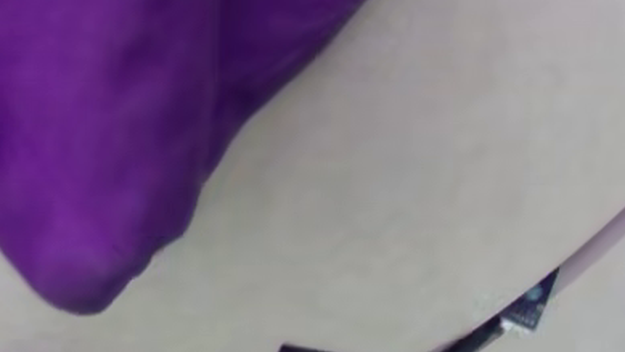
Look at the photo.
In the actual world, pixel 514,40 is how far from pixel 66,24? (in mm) 114 mm
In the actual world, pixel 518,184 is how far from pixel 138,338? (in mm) 131 mm
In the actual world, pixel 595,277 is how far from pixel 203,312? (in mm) 182 mm
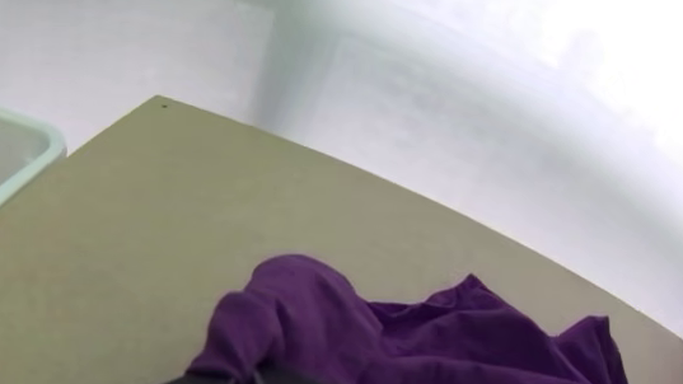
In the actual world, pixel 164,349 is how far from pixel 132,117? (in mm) 294 mm
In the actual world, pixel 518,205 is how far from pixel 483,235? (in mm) 144 mm
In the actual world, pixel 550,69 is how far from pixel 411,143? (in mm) 219 mm
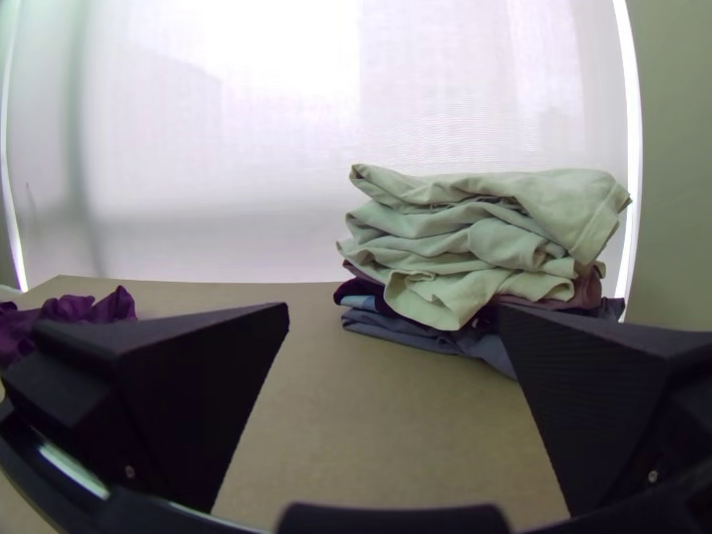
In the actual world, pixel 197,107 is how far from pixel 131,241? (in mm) 380 mm
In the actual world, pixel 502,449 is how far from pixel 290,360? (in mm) 236 mm
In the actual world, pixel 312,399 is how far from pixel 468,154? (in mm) 504 mm
